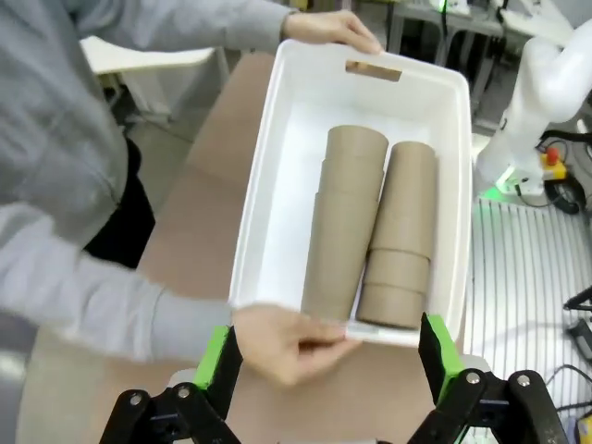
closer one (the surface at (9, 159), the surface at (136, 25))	The surface at (9, 159)
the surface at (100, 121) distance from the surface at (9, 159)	202 mm
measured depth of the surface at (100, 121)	511 mm
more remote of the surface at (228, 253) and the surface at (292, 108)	The surface at (228, 253)
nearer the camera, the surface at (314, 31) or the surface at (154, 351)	The surface at (154, 351)
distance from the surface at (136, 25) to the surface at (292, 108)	279 mm
